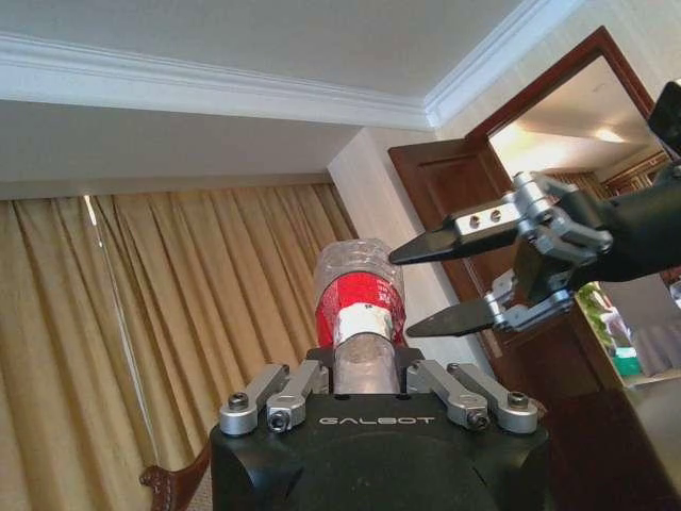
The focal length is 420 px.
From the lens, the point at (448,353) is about 221.5 centimetres away.
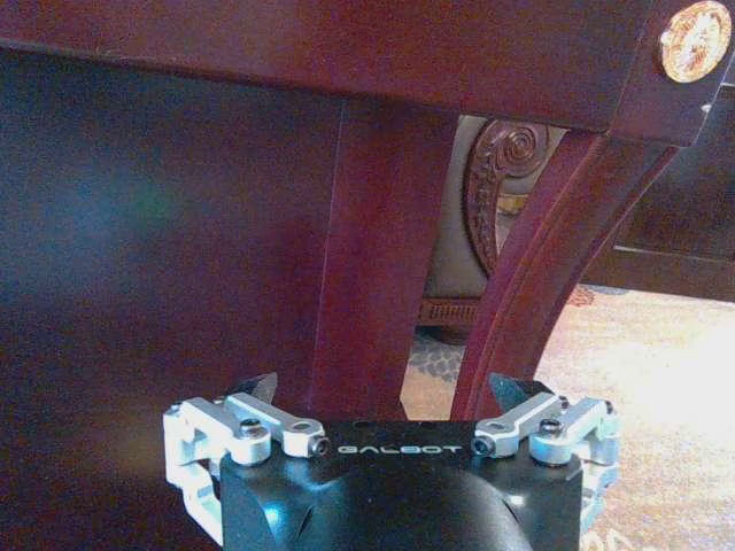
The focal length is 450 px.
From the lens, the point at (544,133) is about 102.4 centimetres away.
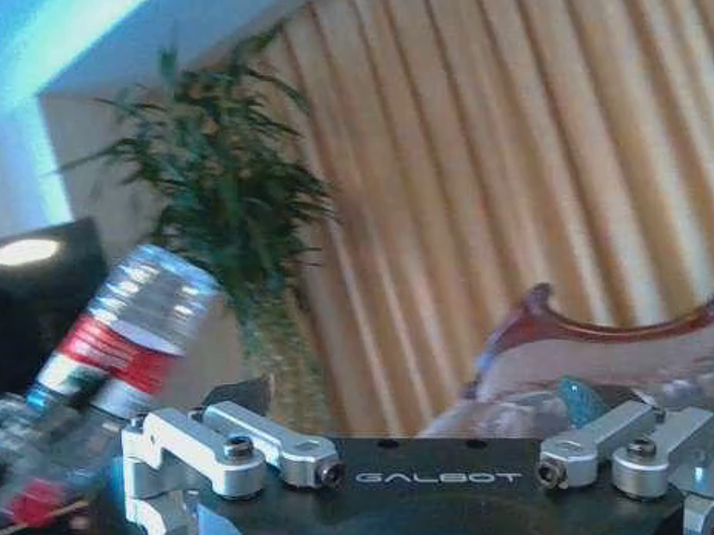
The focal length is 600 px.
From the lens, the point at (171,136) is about 232.4 centimetres away.
